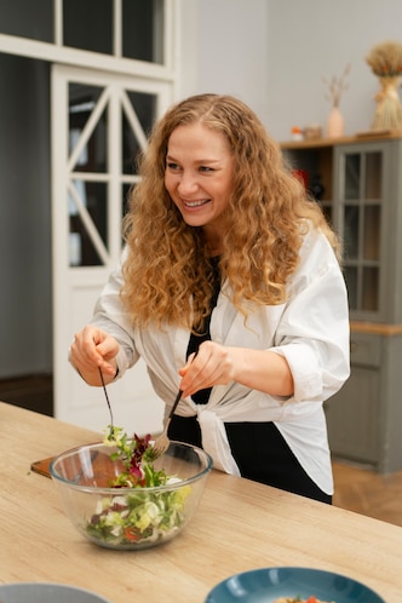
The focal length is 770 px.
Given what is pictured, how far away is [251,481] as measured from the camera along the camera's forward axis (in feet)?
5.45

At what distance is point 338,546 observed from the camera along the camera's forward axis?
1326mm

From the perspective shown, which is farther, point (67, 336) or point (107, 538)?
point (67, 336)

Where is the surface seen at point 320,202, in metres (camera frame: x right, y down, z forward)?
(0.76, -0.63, 4.93)

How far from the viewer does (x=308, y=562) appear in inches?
49.6

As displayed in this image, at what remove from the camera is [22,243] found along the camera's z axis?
277 inches

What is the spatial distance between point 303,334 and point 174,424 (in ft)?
1.54

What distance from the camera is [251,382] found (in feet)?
5.11

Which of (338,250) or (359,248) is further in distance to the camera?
(359,248)

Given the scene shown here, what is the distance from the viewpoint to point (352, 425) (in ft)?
15.3

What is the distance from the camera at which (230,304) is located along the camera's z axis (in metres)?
1.84

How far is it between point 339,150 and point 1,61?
11.9 ft

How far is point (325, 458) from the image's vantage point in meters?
1.92

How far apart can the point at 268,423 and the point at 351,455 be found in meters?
3.02

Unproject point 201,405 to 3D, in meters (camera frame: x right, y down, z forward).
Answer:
(0.00, 0.25, 1.84)

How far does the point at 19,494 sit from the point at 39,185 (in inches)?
229

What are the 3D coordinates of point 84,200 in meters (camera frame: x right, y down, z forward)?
(-0.74, -0.64, 4.89)

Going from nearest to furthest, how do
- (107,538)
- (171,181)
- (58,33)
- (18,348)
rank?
(107,538), (171,181), (58,33), (18,348)

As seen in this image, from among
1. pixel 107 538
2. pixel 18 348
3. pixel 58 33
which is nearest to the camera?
pixel 107 538

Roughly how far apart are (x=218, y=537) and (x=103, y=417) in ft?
12.4

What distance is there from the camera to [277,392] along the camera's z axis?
5.27 feet

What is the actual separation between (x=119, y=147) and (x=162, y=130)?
3146 millimetres

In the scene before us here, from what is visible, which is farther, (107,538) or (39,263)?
(39,263)
